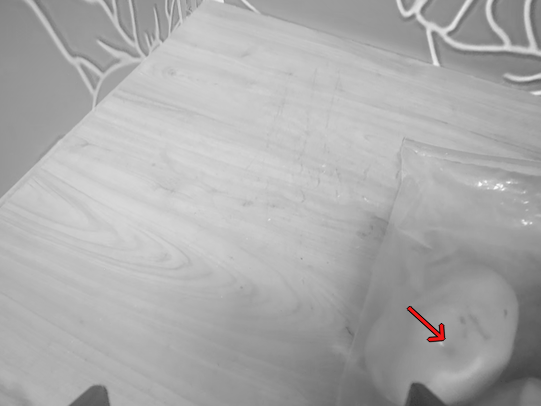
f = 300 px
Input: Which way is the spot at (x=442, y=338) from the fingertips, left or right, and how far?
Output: right by 95 mm
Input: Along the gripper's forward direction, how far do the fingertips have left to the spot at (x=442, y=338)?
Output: 49 mm
